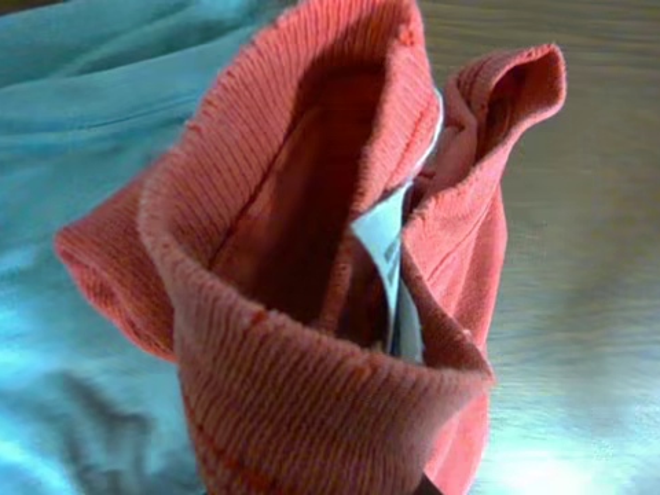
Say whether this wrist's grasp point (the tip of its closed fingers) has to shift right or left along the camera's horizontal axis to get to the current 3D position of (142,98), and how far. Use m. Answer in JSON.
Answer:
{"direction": "left", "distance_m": 0.098}

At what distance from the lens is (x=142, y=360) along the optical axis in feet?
0.830

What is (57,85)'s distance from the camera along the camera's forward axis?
0.231m

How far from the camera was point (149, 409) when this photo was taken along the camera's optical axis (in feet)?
0.838

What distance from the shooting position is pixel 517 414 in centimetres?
27.3

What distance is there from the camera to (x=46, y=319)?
0.247m

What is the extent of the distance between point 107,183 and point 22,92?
2.42 inches

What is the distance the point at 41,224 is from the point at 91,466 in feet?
0.467

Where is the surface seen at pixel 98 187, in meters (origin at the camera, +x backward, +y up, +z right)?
(-0.242, 0.033, -0.126)

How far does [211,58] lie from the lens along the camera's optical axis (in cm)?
23.4

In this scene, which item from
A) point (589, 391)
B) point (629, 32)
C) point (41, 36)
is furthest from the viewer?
point (589, 391)

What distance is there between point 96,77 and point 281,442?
0.236 m

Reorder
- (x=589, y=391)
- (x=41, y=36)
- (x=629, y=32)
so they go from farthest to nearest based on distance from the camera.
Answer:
(x=589, y=391)
(x=629, y=32)
(x=41, y=36)

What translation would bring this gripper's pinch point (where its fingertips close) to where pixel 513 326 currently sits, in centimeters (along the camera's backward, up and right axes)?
(-17.1, -1.3, 11.1)

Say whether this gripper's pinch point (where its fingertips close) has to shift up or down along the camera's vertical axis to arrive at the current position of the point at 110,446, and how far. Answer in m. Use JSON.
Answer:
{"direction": "down", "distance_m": 0.082}

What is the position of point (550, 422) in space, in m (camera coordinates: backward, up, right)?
(-0.276, -0.109, 0.137)

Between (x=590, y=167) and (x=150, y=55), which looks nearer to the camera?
(x=150, y=55)

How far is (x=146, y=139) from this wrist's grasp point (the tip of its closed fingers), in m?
0.198

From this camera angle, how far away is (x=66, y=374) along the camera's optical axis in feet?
0.825

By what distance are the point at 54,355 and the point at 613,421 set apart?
1.115 feet

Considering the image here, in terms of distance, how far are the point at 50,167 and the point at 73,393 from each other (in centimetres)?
12.8

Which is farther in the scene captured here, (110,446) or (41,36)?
(110,446)

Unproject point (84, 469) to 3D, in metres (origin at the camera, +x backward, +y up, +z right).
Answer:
(-0.257, -0.129, -0.143)

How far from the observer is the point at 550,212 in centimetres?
26.0

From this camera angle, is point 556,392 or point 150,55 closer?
point 150,55

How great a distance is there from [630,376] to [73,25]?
377mm

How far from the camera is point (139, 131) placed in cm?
23.9
